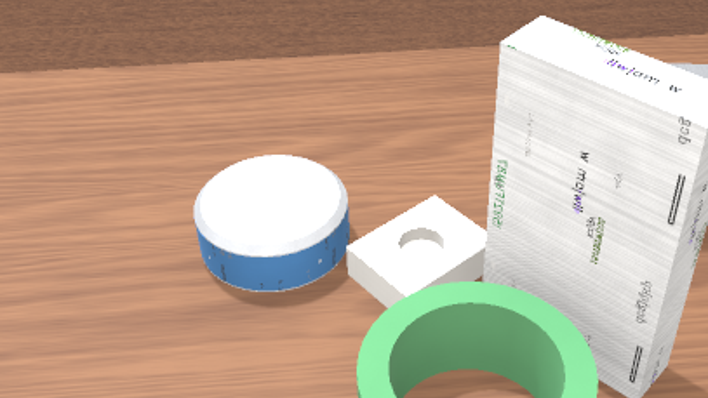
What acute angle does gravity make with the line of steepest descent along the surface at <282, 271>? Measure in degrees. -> 0
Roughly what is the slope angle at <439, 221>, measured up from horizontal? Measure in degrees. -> 2
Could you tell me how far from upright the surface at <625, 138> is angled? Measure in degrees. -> 0
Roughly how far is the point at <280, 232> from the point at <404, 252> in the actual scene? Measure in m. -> 0.069
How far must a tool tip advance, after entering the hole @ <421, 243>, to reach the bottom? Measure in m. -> 0.009
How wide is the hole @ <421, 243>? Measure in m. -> 0.025
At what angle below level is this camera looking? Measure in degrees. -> 40
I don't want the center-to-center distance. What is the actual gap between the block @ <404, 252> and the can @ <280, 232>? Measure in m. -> 0.007
